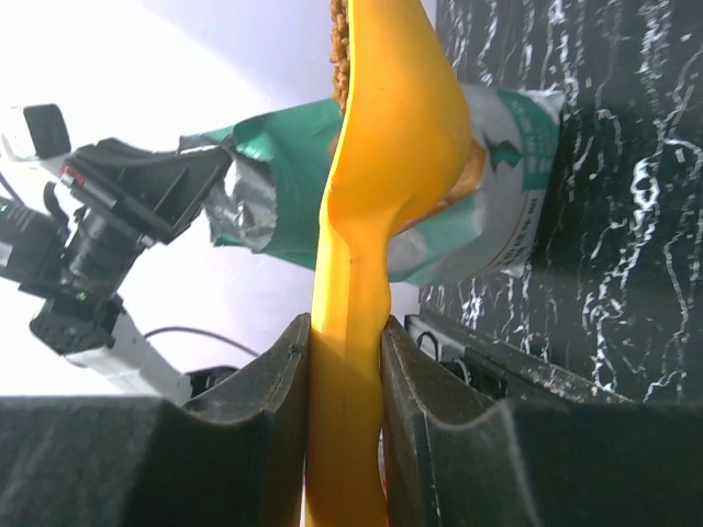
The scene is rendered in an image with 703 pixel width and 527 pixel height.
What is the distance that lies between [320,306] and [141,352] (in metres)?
0.459

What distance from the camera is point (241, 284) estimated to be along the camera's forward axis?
0.887 m

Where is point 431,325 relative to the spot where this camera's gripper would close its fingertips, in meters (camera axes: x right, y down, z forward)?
(0.151, 0.090, 0.669)

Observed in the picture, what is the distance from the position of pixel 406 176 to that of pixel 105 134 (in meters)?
0.875

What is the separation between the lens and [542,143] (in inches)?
16.23

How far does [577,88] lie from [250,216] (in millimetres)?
356

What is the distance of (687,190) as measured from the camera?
12.47 inches

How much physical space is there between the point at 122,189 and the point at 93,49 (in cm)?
63.4

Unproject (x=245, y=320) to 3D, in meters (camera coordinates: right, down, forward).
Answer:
(-0.221, 0.108, 0.894)

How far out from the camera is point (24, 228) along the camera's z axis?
36.5 centimetres

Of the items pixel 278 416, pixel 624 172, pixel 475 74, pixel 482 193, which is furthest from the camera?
pixel 475 74

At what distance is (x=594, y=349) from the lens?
40.2 cm

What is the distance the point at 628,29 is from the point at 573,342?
29.2cm

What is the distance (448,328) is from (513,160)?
0.414 metres

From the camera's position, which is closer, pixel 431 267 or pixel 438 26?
pixel 431 267

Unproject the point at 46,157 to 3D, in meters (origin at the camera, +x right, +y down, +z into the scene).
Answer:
(-0.254, -0.092, 0.354)

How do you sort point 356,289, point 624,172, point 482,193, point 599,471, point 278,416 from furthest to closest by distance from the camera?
1. point 624,172
2. point 482,193
3. point 356,289
4. point 278,416
5. point 599,471

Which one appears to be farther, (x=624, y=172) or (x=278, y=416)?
(x=624, y=172)

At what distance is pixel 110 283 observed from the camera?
0.407 meters

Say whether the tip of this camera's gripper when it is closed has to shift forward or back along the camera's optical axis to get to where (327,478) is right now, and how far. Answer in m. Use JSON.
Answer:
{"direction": "back", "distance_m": 0.037}

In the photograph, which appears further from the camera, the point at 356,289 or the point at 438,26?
the point at 438,26

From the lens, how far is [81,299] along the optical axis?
0.408 meters

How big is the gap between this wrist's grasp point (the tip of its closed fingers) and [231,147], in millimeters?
239

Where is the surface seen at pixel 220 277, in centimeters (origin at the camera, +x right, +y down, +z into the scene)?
(-26.9, 1.9, 87.9)

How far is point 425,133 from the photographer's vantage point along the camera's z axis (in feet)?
0.428

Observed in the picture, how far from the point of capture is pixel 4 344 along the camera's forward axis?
2.677ft

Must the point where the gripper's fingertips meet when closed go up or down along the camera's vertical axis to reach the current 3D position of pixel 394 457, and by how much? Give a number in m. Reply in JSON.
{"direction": "down", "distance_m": 0.022}
